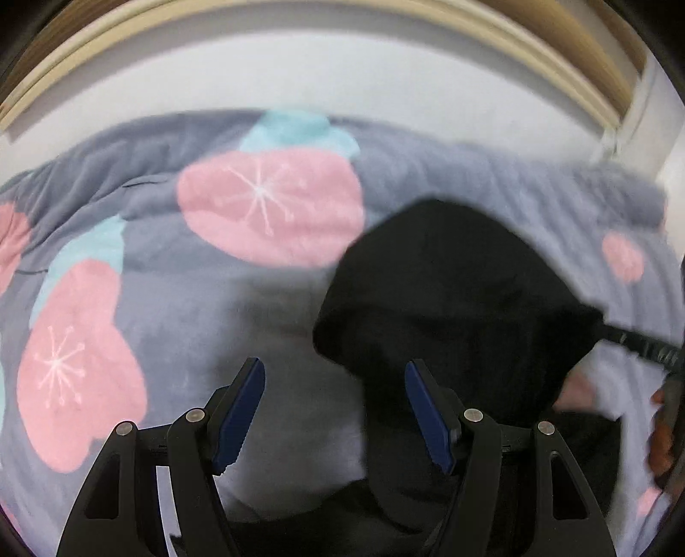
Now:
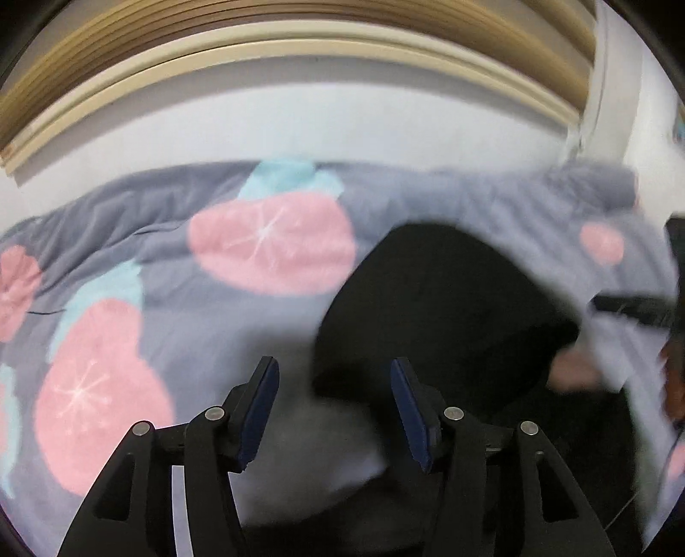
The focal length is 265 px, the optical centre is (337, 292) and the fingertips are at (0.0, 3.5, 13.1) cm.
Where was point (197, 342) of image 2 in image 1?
[176, 315]
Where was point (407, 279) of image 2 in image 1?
[423, 262]
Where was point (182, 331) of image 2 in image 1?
[161, 301]
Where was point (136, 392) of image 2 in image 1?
[109, 366]
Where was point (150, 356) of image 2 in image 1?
[126, 326]
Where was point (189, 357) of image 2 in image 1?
[165, 331]
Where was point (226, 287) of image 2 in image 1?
[214, 250]
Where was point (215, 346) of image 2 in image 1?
[195, 320]
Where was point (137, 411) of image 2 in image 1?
[110, 387]
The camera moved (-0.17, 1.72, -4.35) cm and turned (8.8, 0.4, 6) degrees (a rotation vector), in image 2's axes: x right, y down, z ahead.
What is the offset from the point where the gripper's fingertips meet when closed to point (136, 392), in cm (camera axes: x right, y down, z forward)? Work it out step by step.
In image 1: (109, 366)
Lens distortion: too large to triangulate
Depth by eye ≈ 21.4 cm
Right of the camera ≈ -22.2 cm
Down from the camera ≈ 11.1 cm
Offset = (right, down, depth) − fingertips = (-22.2, 11.1, 21.4) − (0.0, 3.5, 13.1) = (-22.2, 7.6, 8.3) cm
Would closing now pinch that exact spot? no
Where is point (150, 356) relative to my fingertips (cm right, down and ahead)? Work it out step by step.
In image 1: (126, 326)
Lens distortion: large, but it mostly cancels out here
Without the rotation = (126, 326) rotated by (-8.8, -0.4, -6) degrees = (122, 392)
Disparity in y = 392 − 356 = 36 px
Pixels from centre = 392 − 292 = 100 px
Depth = (focal length × move down − pixels from centre × move ahead) / disparity = (265 × 1.72 − 100 × (-4.35)) / 36 = (455.8 − (-435)) / 36 = 890.8 / 36 = 24.7 cm
Right of the camera ≈ -21.8 cm
Down from the camera ≈ 7.5 cm
Offset = (right, down, depth) − fingertips = (-21.8, 7.5, 24.7) − (0.0, 3.5, 13.1) = (-21.8, 4.0, 11.6) cm
Would closing now pinch that exact spot? no
